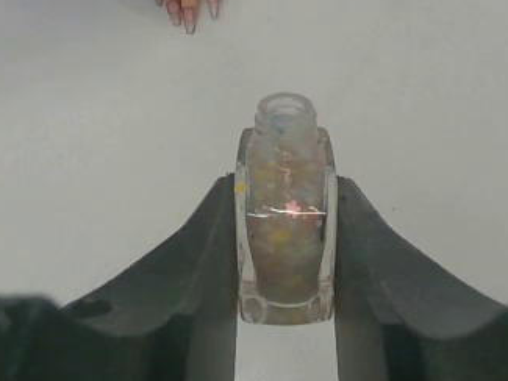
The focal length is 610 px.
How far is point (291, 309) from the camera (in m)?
0.124
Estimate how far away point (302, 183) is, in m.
0.119
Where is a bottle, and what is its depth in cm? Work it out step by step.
Position in the image: (286, 181)
Endpoints: (238, 209), (333, 209)
Apparent size = 333 - 238 = 95 px
True size: about 1.8 cm
Distance = focal length * true size / apparent size = 610 * 1.8 / 95 = 11.6 cm
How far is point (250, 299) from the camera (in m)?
0.124
